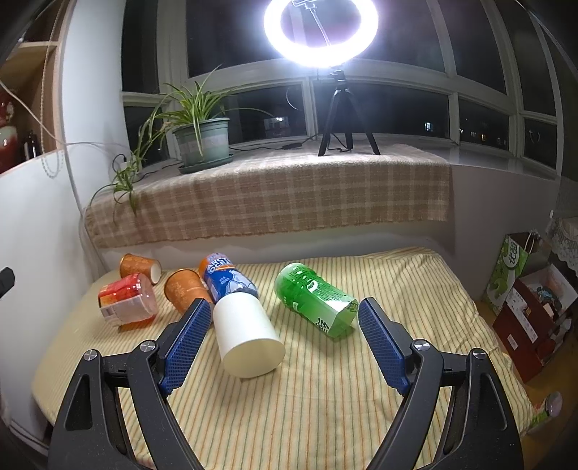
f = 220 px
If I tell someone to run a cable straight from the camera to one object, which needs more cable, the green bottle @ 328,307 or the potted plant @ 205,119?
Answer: The potted plant.
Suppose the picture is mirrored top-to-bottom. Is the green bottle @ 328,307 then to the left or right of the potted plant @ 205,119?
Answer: Right.
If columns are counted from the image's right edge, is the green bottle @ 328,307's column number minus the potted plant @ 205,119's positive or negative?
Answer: Negative.
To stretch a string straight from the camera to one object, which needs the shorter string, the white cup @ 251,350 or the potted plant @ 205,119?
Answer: The white cup.
